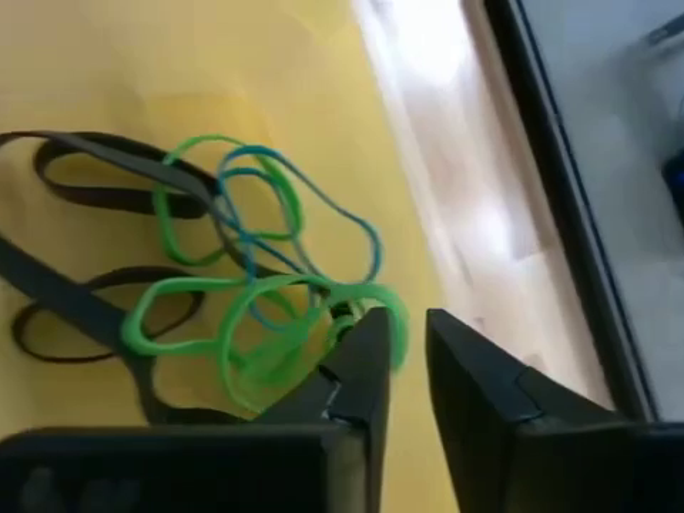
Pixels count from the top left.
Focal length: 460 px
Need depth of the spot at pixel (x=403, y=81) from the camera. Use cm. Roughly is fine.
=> 25 centimeters
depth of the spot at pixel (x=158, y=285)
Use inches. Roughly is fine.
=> 6 inches
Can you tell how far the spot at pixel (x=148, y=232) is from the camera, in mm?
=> 173 millimeters
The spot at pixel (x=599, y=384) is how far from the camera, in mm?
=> 287 millimeters
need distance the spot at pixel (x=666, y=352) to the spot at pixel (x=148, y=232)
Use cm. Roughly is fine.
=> 225 centimeters
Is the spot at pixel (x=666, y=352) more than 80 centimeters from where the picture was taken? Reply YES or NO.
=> YES
